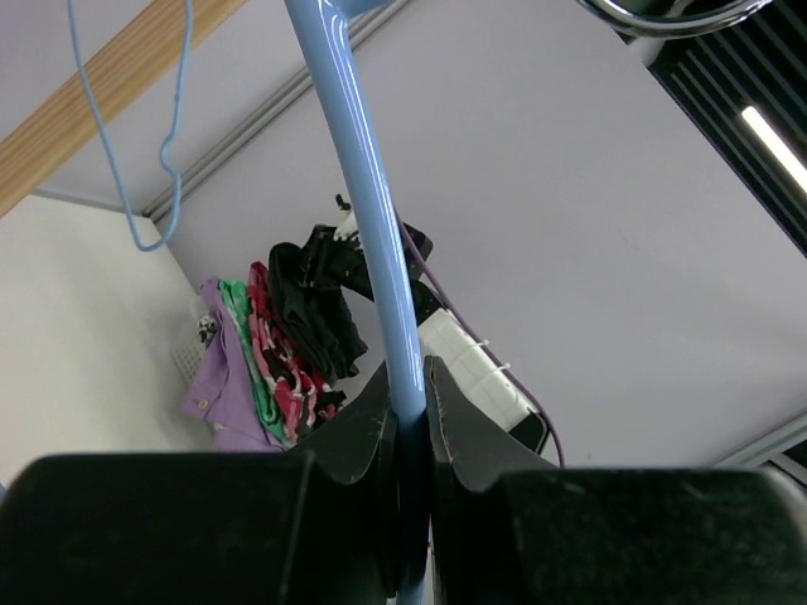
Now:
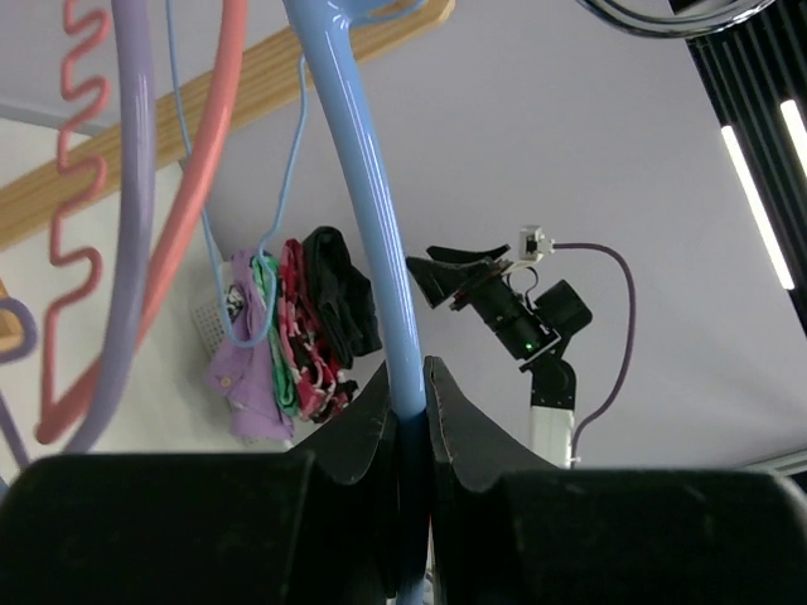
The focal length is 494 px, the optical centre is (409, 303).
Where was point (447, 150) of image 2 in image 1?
[402, 163]
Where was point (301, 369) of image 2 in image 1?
[278, 378]
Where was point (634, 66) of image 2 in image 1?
[558, 47]
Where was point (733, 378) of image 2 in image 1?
[745, 324]
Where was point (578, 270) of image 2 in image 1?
[554, 247]
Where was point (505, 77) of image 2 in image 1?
[442, 85]
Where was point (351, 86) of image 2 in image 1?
moved
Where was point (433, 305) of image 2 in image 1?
hidden
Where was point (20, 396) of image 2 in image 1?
out of view
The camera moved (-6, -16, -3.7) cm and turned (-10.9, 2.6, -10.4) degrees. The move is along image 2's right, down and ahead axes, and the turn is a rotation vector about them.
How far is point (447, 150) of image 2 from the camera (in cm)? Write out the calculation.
In image 1: (402, 163)
Lens distortion: small
With the camera's turn undone = (402, 163) rotated by (10.9, -2.6, 10.4) degrees = (415, 54)
Disparity in y = 54 − 150 = -96 px
Pixels from centre = 54 − 303 = -249 px
Depth = (focal length × move down − pixels from centre × move ahead) ÷ disparity = (494 × (-16) − (-249) × (-3.7)) ÷ (-96) = (-7904 − 921.3) ÷ (-96) = -8825.3 ÷ (-96) = 91.9 cm
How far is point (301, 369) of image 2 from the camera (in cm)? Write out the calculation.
In image 1: (278, 378)
Lens distortion: small
With the camera's turn undone = (278, 378) rotated by (10.9, -2.6, 10.4) degrees = (252, 257)
Disparity in y = 257 − 369 = -112 px
Pixels from centre = 257 − 303 = -46 px
Depth = (focal length × move down − pixels from centre × move ahead) ÷ disparity = (494 × (-16) − (-46) × (-3.7)) ÷ (-112) = (-7904 − 170.2) ÷ (-112) = -8074.2 ÷ (-112) = 72.1 cm
